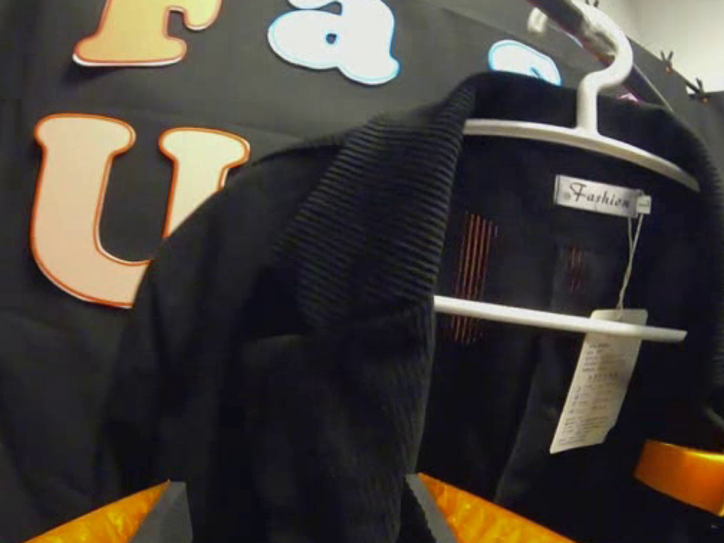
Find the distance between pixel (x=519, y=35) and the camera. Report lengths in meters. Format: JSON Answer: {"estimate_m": 0.874}
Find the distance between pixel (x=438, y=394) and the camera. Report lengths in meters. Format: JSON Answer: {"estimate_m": 0.208}
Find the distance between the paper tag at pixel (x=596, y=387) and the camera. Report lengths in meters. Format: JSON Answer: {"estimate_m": 0.210}
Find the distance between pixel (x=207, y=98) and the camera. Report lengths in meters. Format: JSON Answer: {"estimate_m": 0.654}
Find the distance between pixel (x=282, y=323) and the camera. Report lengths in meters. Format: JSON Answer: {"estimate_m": 0.181}
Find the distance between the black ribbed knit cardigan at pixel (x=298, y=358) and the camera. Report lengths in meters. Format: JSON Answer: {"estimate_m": 0.174}
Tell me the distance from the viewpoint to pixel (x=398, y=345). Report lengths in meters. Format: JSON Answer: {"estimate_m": 0.159}
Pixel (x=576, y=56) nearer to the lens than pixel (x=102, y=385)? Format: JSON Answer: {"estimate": false}
